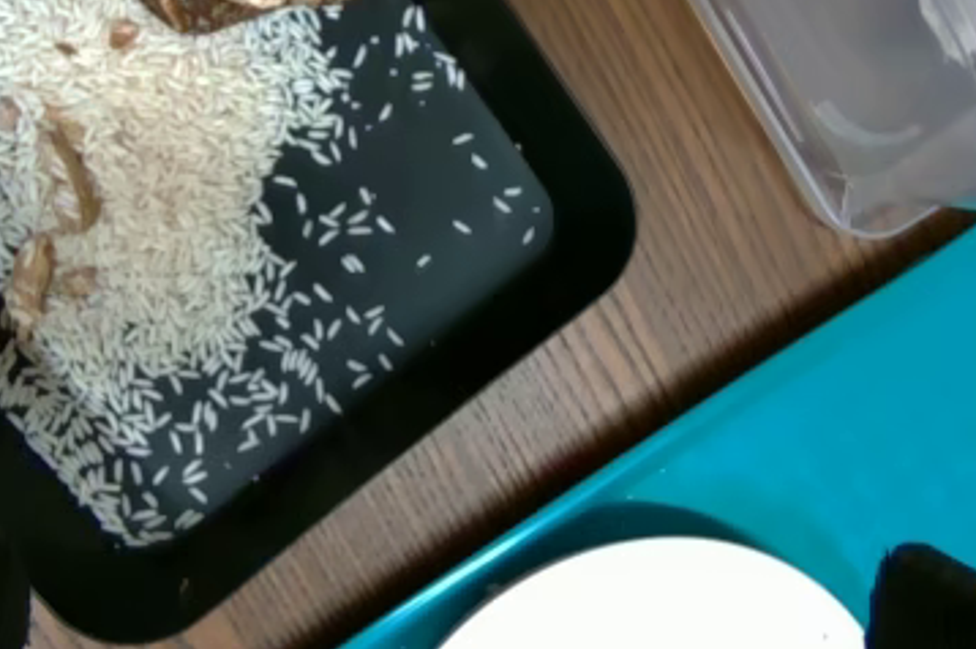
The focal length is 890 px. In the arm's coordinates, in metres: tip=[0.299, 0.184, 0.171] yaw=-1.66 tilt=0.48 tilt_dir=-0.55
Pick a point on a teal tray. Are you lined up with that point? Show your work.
Teal tray: at (974, 424)
Where the gripper would land: (316, 358)
Gap right in the image ≈ 0.234 m
Gap up in the image ≈ -0.027 m
Image right, in the arm's axes = (cos(yaw), sin(yaw)) = (cos(-1.66), sin(-1.66)) = (-0.089, -0.996)
Image up, in the arm's axes = (-sin(yaw), cos(yaw)) = (0.996, -0.089)
Move = gap right × image right + gap up × image up = 0.234 × (-0.089, -0.996) + (-0.027) × (0.996, -0.089) = (-0.048, -0.231) m
Target = tip + move = (0.299, 0.184) + (-0.048, -0.231) = (0.251, -0.047) m
Length of the move = √((-0.048)² + (-0.231)²) = 0.236 m
Lined up (within 0.02 m)? 0.236 ≥ 0.02, so no
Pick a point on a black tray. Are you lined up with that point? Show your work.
Black tray: at (132, 593)
Where the gripper would land: (316, 358)
Gap right in the image ≈ -0.051 m
Gap up in the image ≈ -0.061 m
Image right, in the arm's axes = (cos(yaw), sin(yaw)) = (cos(-1.66), sin(-1.66)) = (-0.089, -0.996)
Image up, in the arm's axes = (-sin(yaw), cos(yaw)) = (0.996, -0.089)
Move = gap right × image right + gap up × image up = -0.051 × (-0.089, -0.996) + (-0.061) × (0.996, -0.089) = (-0.056, 0.056) m
Target = tip + move = (0.299, 0.184) + (-0.056, 0.056) = (0.243, 0.240) m
Length of the move = √((-0.056)² + 0.056²) = 0.079 m
Lined up (within 0.02 m)? 0.079 ≥ 0.02, so no
